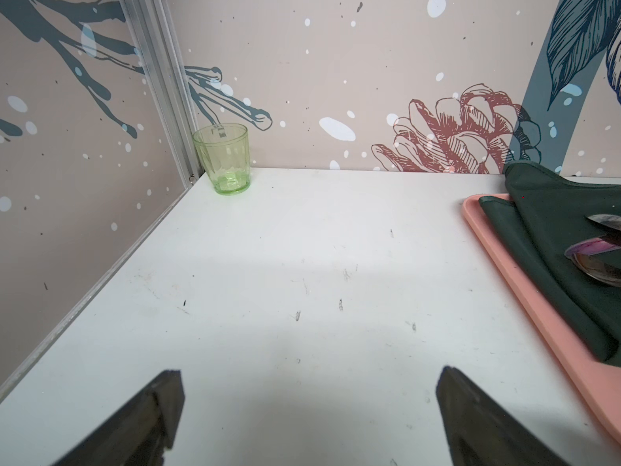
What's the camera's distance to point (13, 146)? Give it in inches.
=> ~9.8 in
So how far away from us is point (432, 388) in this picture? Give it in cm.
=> ~18.8 cm
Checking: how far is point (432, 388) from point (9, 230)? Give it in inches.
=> ~15.2 in
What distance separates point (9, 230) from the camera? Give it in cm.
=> ~24.9 cm
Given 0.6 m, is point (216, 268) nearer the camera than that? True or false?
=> true
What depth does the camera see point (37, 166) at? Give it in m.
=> ~0.268 m
